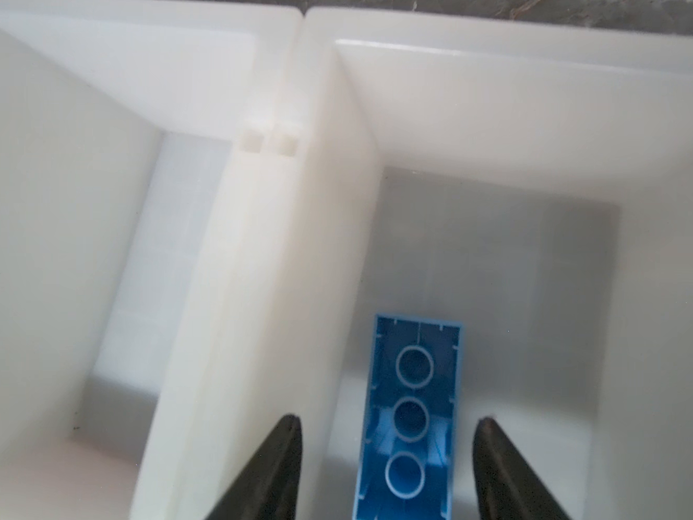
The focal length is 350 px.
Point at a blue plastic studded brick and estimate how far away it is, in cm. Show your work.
Pixel: (408, 433)
Endpoints: (363, 423), (454, 434)
Size in pixels = sqrt((454 - 363)^2 + (434 - 423)^2) = 92 px
Physical size: about 3.0 cm
Distance = focal length * physical size / size in pixels = 350 * 3.0 / 92 = 11.4 cm
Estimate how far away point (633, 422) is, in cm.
11.0
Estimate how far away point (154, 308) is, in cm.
16.6
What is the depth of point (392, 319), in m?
0.12
